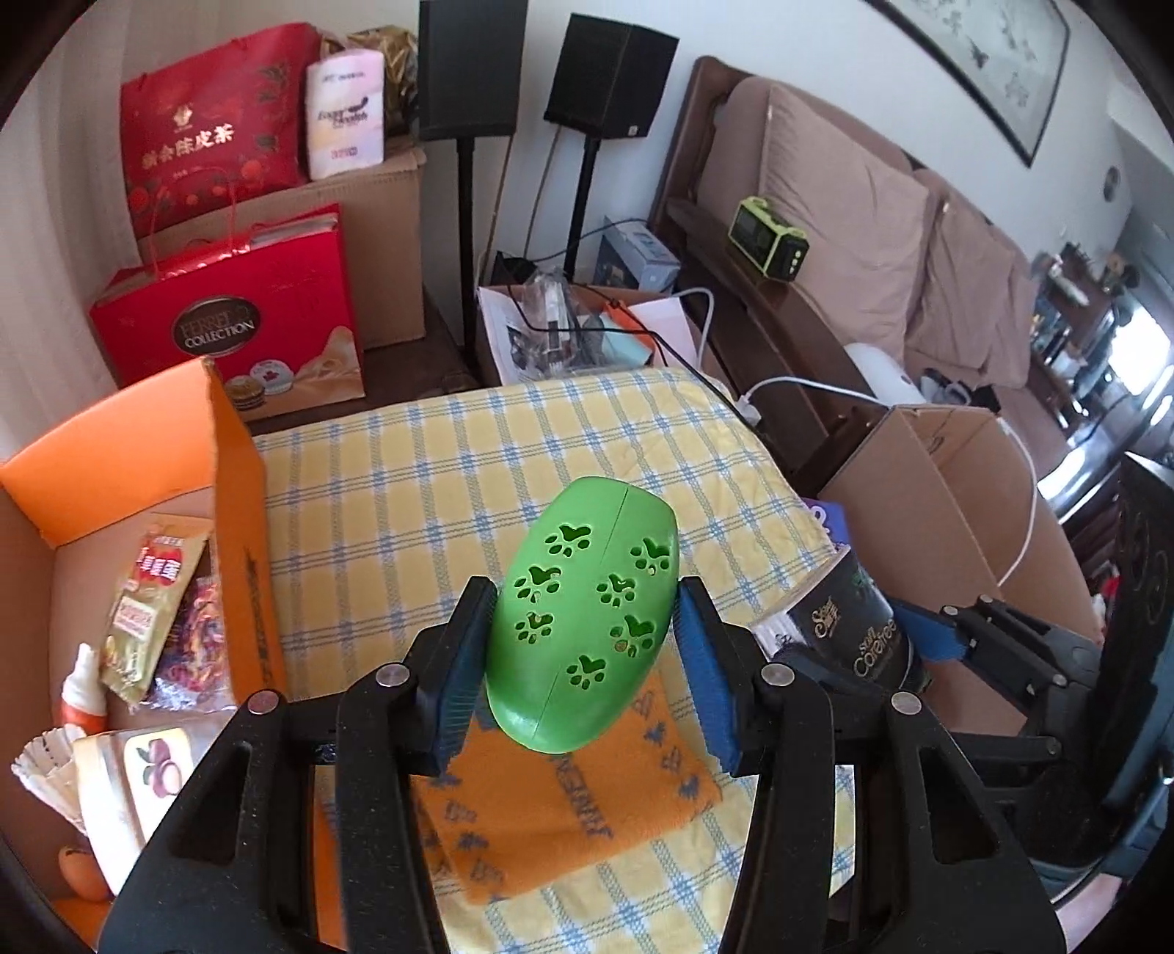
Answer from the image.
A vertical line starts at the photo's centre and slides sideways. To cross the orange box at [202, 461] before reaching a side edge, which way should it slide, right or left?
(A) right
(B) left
B
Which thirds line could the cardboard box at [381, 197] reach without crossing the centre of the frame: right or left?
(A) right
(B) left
B
